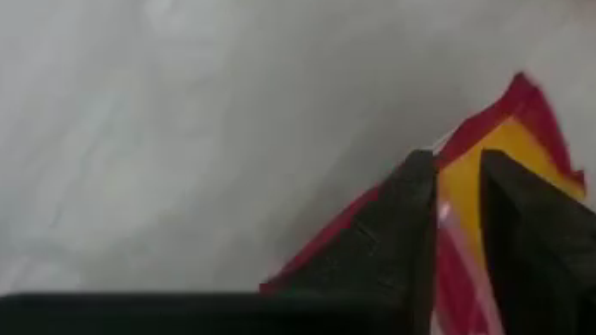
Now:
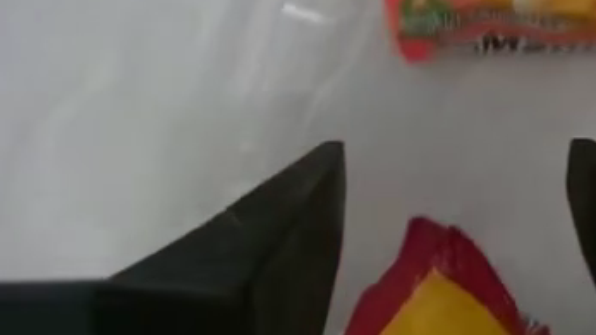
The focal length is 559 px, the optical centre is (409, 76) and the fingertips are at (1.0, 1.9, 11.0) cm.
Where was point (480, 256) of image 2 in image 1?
[544, 114]
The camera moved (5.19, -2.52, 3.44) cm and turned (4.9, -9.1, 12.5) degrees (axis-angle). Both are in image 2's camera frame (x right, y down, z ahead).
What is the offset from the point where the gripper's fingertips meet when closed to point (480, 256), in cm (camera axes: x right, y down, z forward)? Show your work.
Match in image 1: (544, 114)
Lens distortion: small
With the camera's turn undone = (544, 114) rotated by (-4.9, 9.1, -12.5) degrees = (654, 123)
Parallax in x = 654 - 480 = 174 px
Pixels from centre = 654 - 409 = 245 px
Depth = (focal length * move right - pixels from centre * move ahead) / parallax = (559 * 5.19 - 245 * 3.44) / 174 = (2901.21 - 842.8) / 174 = 2058.41 / 174 = 11.8 cm
Right of the camera = (x - centre x) * depth / focal length = (480 - 409) * 11.8 / 559 = 1.5 cm
Down from the camera = (y - centre y) * depth / focal length = (256 - 76) * 11.8 / 559 = 3.8 cm
Offset = (right, down, depth) - fingertips = (1.5, 3.8, 11.8) - (1.0, 1.9, 11.0) = (0.5, 1.9, 0.8) cm
Would closing now pinch that exact spot? no
